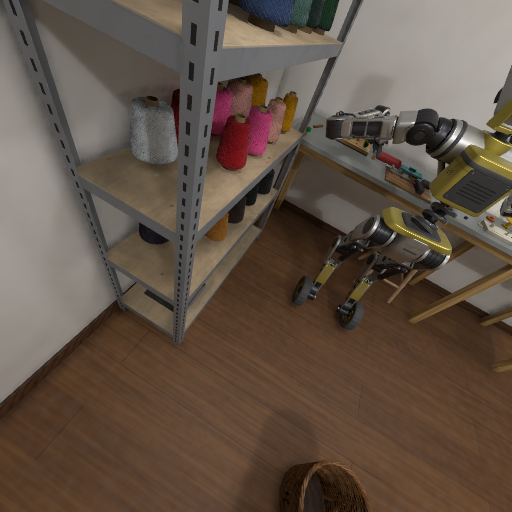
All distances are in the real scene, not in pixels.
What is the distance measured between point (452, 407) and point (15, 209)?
7.501 feet

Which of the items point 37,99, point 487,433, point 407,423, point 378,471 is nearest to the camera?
point 37,99

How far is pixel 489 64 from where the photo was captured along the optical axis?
1.157 m

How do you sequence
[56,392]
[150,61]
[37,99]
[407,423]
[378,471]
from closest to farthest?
[37,99] → [150,61] → [56,392] → [378,471] → [407,423]

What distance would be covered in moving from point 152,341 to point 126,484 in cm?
52.8

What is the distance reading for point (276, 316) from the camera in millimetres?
1469

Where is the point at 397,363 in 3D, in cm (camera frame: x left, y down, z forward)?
(-94.1, 71.5, 151.5)

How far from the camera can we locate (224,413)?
1078mm

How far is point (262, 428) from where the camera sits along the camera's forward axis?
108.5cm

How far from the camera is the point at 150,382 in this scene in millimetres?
1069

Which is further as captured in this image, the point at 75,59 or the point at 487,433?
the point at 487,433

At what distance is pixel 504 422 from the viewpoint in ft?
4.842

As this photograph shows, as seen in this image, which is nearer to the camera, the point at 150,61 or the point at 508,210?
the point at 150,61

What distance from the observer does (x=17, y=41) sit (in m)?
0.413

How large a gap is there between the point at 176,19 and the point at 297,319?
4.752 feet

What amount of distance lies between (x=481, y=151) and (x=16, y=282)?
1.434 m

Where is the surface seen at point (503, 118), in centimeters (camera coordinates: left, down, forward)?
(-74.5, -41.4, 68.6)

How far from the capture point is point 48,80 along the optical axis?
18.38 inches

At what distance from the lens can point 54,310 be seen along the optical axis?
83.6 centimetres

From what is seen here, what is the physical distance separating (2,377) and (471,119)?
247.9 centimetres

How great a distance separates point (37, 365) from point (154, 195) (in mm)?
892

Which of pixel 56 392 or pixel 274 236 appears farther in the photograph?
pixel 274 236

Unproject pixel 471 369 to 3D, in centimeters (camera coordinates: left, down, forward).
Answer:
(-157.2, 82.8, 166.2)
